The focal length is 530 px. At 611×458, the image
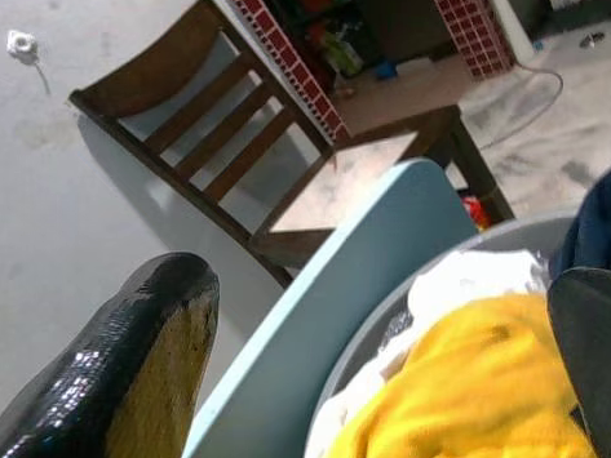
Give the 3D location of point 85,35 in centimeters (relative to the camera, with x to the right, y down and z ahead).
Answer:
(-43.0, -37.9, 108.1)

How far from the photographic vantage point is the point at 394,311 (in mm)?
430

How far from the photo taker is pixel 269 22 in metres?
1.34

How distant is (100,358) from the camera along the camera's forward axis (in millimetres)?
65

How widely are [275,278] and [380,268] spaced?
2.581ft

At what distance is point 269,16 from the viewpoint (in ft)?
4.39

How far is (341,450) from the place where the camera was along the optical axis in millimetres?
294

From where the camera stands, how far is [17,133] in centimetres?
101.1

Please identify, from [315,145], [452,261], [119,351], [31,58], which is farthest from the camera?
[315,145]

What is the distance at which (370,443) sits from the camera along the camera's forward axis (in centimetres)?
28.7

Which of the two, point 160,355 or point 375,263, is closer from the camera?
point 160,355

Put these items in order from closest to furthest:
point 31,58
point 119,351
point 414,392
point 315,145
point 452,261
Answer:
1. point 119,351
2. point 414,392
3. point 452,261
4. point 31,58
5. point 315,145

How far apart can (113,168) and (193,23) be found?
1.154 feet

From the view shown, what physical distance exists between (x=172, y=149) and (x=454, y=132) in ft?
1.98

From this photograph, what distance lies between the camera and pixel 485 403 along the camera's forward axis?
0.26 metres

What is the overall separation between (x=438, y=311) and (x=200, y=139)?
93.5 cm

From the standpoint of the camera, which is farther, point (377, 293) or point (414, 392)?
point (377, 293)

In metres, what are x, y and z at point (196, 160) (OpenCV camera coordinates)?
(-0.232, -0.144, 1.148)

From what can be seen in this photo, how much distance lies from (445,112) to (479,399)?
86.2 cm

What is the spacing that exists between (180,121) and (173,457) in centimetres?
111.5

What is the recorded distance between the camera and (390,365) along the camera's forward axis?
0.33m

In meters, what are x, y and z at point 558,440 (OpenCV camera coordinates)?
(0.120, 0.101, 0.232)

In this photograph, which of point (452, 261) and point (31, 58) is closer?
point (452, 261)
